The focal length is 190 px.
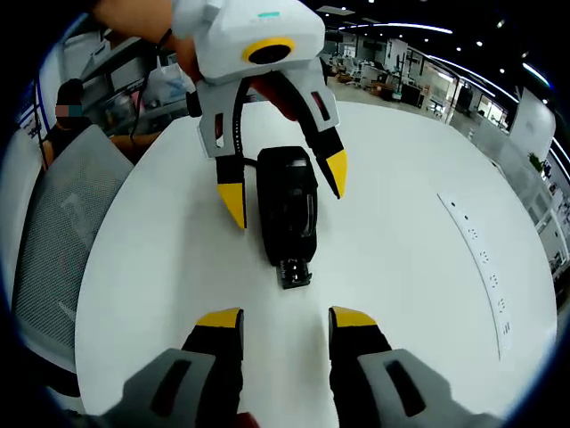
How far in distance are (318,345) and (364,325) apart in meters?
0.072

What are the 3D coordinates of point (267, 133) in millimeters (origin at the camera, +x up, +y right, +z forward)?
(171, -41, 341)

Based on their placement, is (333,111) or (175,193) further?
(175,193)

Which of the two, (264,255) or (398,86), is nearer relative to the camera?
(264,255)

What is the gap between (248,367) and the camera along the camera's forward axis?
0.115m

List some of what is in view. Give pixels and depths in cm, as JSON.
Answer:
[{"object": "hook", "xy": [293, 273], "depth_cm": 15.2}]

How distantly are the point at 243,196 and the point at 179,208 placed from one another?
125mm

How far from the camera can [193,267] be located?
17.0cm

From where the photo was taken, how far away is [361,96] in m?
3.060

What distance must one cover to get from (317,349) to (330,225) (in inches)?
5.02

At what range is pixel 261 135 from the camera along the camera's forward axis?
33.7cm

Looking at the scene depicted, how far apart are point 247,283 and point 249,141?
26.1cm

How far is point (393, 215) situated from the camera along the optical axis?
213 millimetres

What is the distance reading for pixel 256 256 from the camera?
180 mm

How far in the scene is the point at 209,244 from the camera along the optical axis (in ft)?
0.613

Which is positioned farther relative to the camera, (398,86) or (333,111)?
(398,86)

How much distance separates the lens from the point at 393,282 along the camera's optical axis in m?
0.159

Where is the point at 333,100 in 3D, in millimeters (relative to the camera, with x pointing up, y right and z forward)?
(95, 35, 124)
